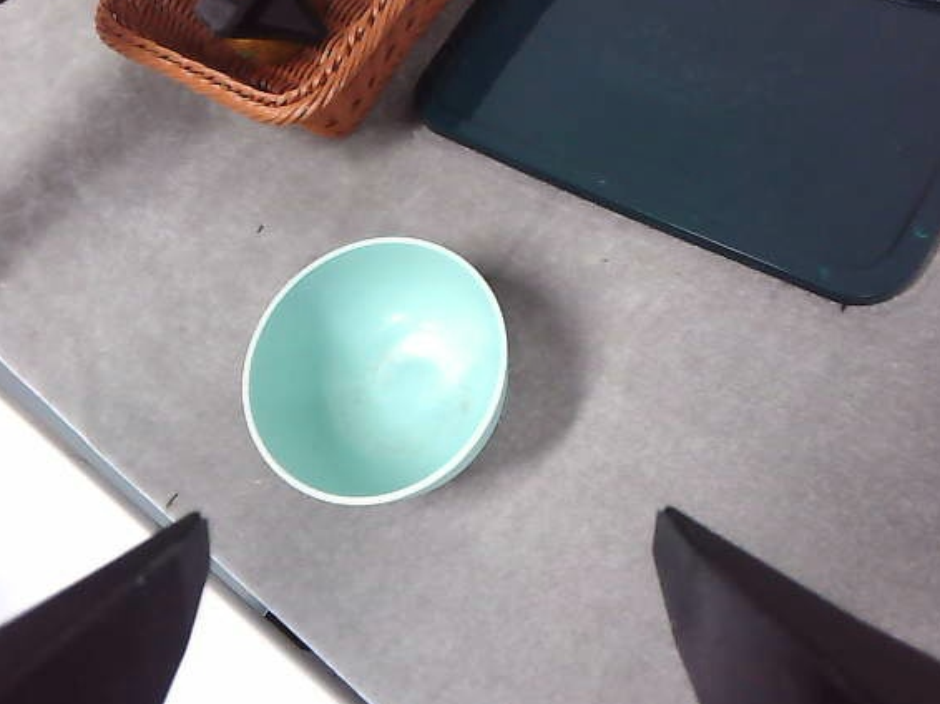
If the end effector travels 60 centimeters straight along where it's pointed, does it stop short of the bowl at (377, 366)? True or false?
false
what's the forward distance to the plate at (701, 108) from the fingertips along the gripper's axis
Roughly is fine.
29 centimeters
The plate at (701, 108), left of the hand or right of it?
right
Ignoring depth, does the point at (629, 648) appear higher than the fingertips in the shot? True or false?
false
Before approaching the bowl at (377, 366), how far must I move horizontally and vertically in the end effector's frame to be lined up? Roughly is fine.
3 centimeters to the left, 7 centimeters down
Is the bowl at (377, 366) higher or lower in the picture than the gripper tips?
higher
